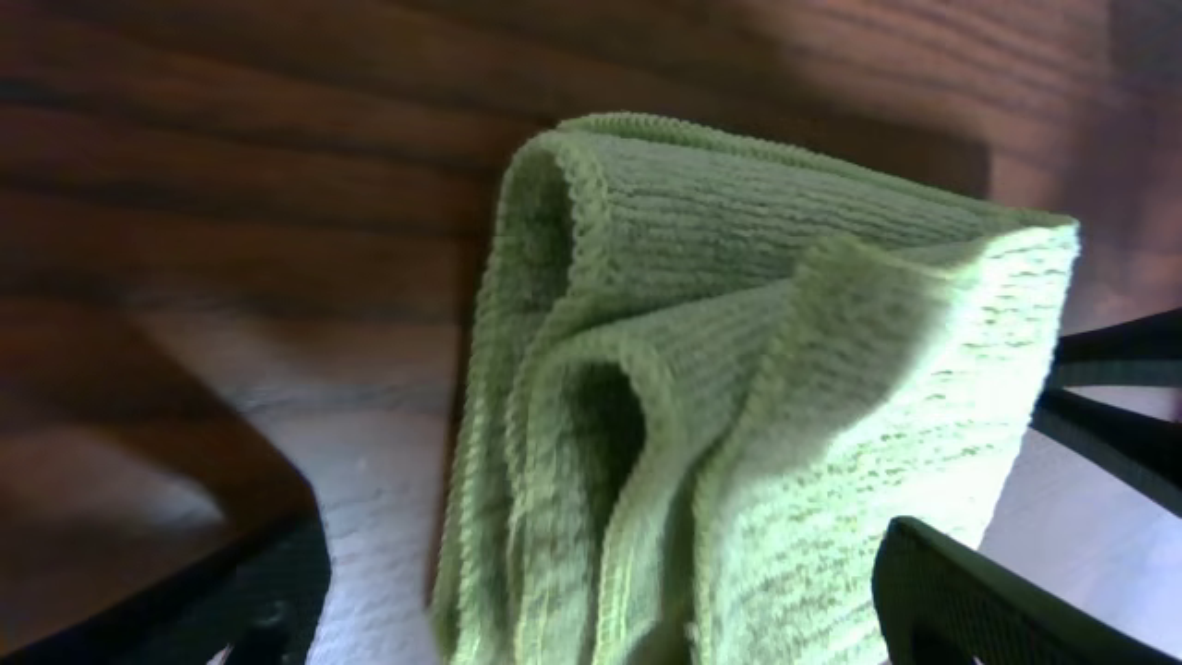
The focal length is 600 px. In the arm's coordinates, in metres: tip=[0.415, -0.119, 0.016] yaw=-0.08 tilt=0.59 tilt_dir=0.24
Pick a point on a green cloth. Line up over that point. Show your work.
Green cloth: pixel (769, 314)
Where the gripper would land: (588, 545)
Gap right in the picture ≈ 0.021 m
Gap up in the picture ≈ 0.038 m
Picture right, in the arm's axes = (cos(yaw), sin(yaw)) = (cos(-0.08), sin(-0.08)) = (0.997, -0.080)
Picture up, in the arm's axes = (-sin(yaw), cos(yaw)) = (0.080, 0.997)
Move = gap right × picture right + gap up × picture up = 0.021 × (0.997, -0.080) + 0.038 × (0.080, 0.997) = (0.024, 0.036) m
New position = tip + move = (0.415, -0.119) + (0.024, 0.036) = (0.439, -0.083) m
Length of the move = √(0.024² + 0.036²) = 0.043 m
Already lined up (within 0.02 m)? 0.043 ≥ 0.02, so no
